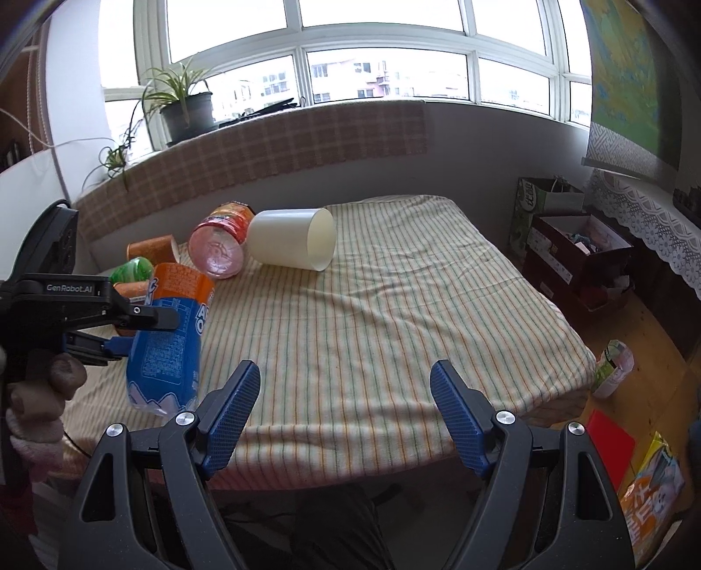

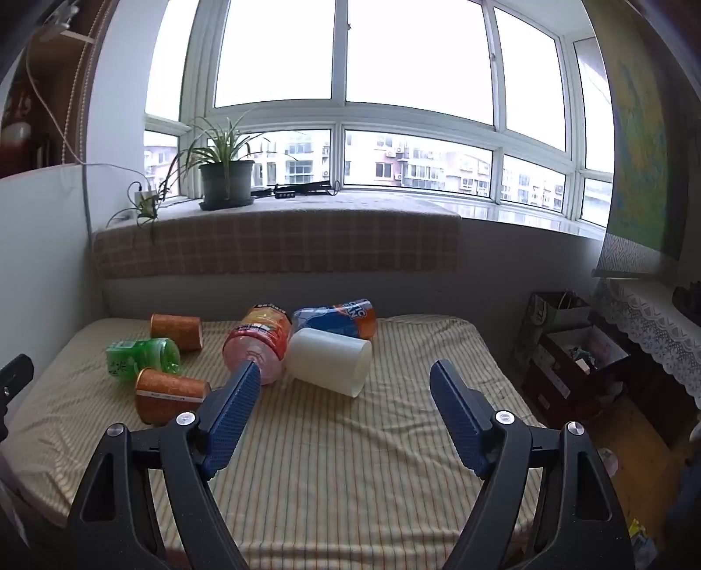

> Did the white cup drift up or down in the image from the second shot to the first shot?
up
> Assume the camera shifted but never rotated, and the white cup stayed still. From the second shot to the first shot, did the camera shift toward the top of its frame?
no
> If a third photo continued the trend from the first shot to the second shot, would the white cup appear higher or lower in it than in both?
lower
